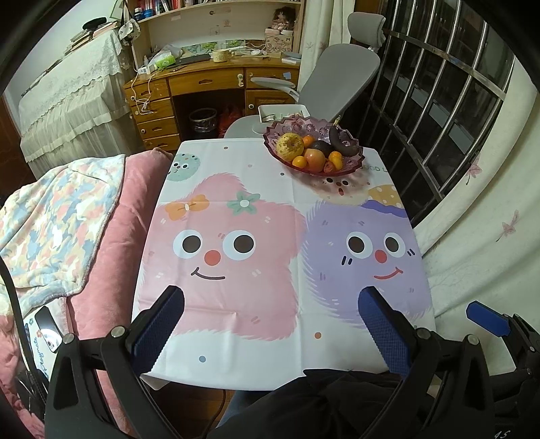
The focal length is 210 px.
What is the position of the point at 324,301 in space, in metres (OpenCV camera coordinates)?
(0.105, 0.138, 0.371)

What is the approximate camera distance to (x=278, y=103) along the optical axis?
1.19 m

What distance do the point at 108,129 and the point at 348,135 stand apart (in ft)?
5.03

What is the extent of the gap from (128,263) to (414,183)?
100.4cm

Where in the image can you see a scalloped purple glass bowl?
(347,166)

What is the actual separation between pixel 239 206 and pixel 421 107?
69.3cm

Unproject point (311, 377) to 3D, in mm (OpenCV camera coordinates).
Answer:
(45, 156, 175)

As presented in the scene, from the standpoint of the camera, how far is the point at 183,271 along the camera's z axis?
0.39 meters

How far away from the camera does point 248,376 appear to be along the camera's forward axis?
29.6cm

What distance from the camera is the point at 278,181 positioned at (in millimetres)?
523

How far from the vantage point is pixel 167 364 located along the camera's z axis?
291 mm

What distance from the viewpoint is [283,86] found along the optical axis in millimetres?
928

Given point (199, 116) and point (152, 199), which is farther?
point (199, 116)

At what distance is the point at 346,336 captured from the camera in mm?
335

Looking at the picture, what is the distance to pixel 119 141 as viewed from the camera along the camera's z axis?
1.15 metres

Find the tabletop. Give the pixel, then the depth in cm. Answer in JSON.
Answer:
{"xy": [270, 209], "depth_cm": 47.4}

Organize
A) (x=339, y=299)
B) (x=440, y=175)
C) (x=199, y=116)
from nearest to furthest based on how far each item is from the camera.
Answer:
1. (x=339, y=299)
2. (x=440, y=175)
3. (x=199, y=116)

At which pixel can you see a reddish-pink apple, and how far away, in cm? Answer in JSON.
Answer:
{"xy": [314, 159], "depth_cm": 48.3}

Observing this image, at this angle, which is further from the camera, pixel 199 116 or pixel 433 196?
pixel 199 116

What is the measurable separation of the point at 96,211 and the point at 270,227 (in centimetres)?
67.7

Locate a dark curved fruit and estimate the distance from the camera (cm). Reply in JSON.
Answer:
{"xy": [341, 144], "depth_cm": 53.7}
